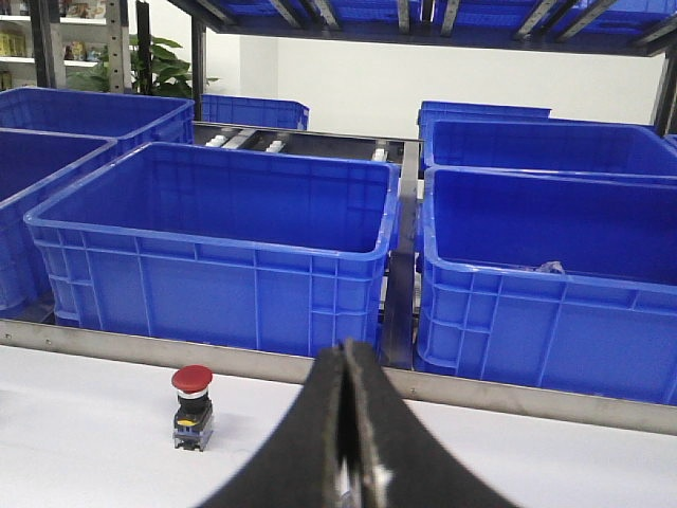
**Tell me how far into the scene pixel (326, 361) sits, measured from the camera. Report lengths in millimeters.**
I'd say 103 millimeters.

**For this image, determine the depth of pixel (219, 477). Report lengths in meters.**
0.483 meters or so.

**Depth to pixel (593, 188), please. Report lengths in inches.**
It's about 30.6 inches away.

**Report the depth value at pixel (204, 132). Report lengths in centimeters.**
About 147.9 centimeters from the camera.

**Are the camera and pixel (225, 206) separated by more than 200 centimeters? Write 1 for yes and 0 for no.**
0

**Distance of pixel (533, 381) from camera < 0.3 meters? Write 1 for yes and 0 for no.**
0

